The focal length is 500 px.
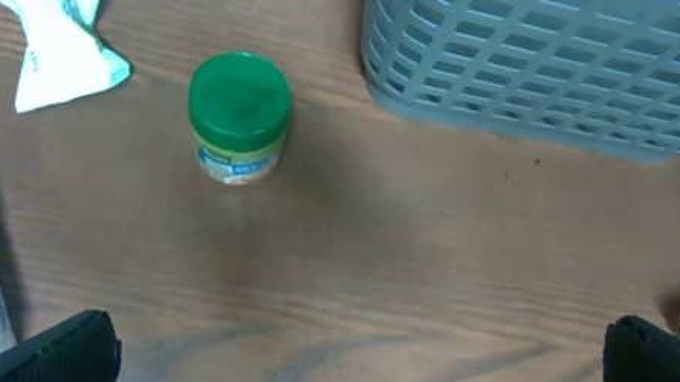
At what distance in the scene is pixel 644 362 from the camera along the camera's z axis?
0.265ft

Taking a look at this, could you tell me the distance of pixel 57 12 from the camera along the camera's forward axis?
1.182 feet

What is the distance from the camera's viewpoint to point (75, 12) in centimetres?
37.9

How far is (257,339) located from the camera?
0.348 metres

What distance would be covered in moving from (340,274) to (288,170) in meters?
0.092

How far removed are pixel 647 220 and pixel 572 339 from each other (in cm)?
14.9

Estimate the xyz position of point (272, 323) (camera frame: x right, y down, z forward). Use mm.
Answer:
(-47, 92, 354)

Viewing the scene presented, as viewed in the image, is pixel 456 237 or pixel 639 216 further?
pixel 639 216

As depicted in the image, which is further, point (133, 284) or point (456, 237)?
point (456, 237)

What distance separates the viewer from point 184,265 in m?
0.357

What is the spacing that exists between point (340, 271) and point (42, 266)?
0.663 feet

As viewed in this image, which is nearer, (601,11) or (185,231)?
(601,11)

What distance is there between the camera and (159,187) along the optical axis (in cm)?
37.5

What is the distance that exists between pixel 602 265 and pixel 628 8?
234mm

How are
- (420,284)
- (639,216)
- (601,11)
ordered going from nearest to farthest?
(601,11) → (420,284) → (639,216)

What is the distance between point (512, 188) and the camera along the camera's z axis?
43.6 centimetres

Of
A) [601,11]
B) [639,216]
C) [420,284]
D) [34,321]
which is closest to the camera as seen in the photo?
[601,11]

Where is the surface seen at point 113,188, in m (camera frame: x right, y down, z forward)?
(-0.164, -0.002, 0.368)

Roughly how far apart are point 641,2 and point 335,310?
27.6cm

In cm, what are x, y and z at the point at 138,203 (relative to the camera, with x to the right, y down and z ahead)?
(-14.6, 0.9, 36.7)

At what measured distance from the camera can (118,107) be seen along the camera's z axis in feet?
1.289

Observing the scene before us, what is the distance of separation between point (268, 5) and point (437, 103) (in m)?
0.188

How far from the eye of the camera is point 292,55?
444 mm
